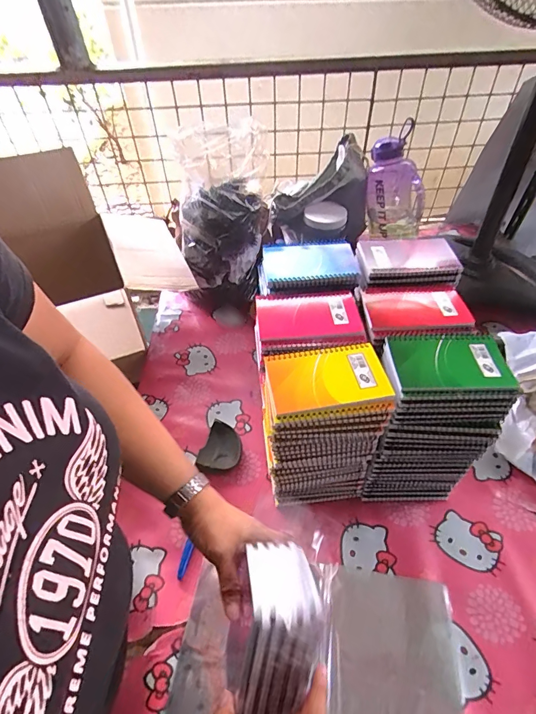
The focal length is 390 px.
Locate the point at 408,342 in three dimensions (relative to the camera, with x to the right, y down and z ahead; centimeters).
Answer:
(17.1, -1.8, 47.1)

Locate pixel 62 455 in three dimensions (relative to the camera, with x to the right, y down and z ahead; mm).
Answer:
(-123, 59, 233)

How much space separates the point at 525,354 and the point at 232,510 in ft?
2.08

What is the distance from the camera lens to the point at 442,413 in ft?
1.45

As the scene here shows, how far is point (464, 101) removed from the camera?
872 millimetres

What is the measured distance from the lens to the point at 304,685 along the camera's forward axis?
322mm

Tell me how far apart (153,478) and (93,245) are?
64.2cm

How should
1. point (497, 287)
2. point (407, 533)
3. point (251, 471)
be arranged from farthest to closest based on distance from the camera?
point (497, 287) > point (251, 471) > point (407, 533)

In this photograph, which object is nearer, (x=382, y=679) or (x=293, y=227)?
(x=382, y=679)

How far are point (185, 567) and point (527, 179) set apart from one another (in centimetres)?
113.0

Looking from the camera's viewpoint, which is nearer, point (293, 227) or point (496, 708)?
point (496, 708)

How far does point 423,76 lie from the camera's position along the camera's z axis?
818 mm

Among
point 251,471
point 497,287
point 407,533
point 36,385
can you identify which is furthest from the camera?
point 497,287

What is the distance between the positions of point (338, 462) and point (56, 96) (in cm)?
93.6

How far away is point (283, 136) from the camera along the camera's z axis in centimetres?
93.3

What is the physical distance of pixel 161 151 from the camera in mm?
916

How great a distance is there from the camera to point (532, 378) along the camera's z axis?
68.3 cm

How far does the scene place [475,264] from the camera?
0.81m

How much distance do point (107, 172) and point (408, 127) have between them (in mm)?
717

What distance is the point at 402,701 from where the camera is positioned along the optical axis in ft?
1.44

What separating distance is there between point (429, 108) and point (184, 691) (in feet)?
3.77

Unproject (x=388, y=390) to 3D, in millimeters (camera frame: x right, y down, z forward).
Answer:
(130, 36, 421)
